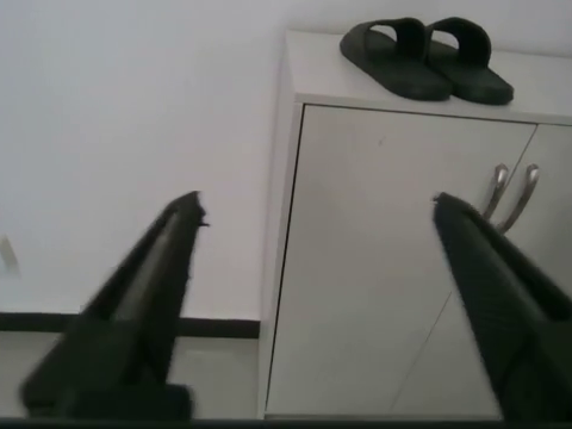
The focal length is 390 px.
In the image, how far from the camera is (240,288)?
2.775 feet

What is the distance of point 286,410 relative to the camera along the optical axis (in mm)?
685

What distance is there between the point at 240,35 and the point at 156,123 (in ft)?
0.633

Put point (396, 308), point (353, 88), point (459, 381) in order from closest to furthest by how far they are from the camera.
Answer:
point (353, 88), point (396, 308), point (459, 381)

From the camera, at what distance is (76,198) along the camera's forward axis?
0.694 m

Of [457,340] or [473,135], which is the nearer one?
[473,135]

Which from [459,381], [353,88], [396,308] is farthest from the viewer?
[459,381]

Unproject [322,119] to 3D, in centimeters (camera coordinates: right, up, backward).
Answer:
(3.3, 8.6, -35.3)

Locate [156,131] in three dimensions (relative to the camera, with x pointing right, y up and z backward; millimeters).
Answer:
(-213, 136, -635)

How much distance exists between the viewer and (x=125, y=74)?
1.917 ft

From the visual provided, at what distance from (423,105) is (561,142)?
16.2 centimetres

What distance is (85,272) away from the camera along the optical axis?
79.2 centimetres

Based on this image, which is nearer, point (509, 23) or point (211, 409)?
point (509, 23)

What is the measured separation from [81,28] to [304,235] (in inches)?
17.28

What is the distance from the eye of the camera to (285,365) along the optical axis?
59.4 centimetres

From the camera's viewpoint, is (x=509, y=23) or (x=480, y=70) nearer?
(x=480, y=70)

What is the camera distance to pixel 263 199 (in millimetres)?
711

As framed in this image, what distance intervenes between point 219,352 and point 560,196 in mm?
741

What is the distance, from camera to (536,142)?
1.278 feet

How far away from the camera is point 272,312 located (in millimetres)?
509

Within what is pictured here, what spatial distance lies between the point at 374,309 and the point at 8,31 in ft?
2.107

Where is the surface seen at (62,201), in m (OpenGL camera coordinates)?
(-0.405, 0.023, -0.697)

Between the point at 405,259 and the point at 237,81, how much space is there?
36.6 cm
